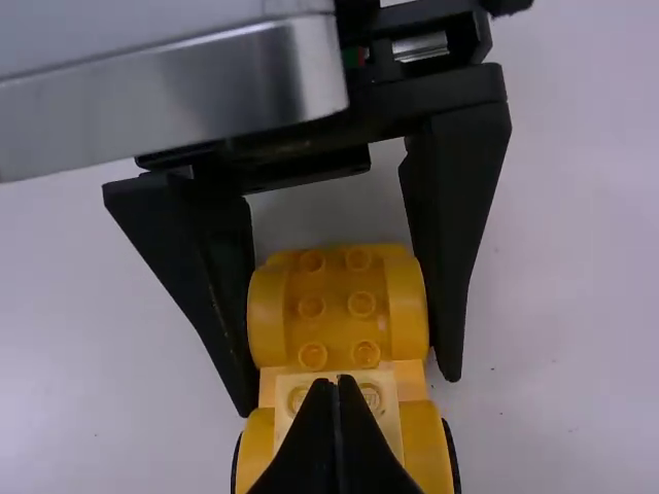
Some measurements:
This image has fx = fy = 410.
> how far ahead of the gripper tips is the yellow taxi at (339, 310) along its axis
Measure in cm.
2.3
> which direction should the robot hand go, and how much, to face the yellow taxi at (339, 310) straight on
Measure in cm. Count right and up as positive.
(0.2, 1.0)
